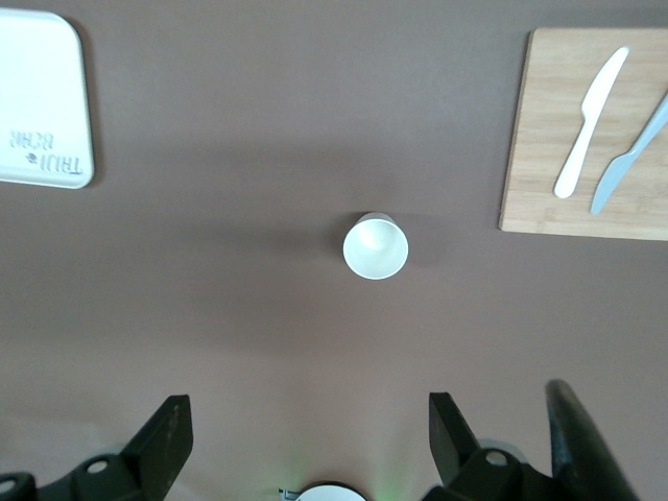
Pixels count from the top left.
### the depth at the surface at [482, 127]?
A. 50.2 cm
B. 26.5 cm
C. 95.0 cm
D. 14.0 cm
A

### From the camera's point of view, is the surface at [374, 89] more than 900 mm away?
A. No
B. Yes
A

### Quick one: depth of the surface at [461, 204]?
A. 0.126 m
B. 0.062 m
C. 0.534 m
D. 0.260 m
C

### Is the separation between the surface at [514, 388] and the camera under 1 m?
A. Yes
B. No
A

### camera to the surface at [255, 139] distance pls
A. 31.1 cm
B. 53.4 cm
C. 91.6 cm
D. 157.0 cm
B

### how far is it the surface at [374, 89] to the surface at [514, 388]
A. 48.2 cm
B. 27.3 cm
A

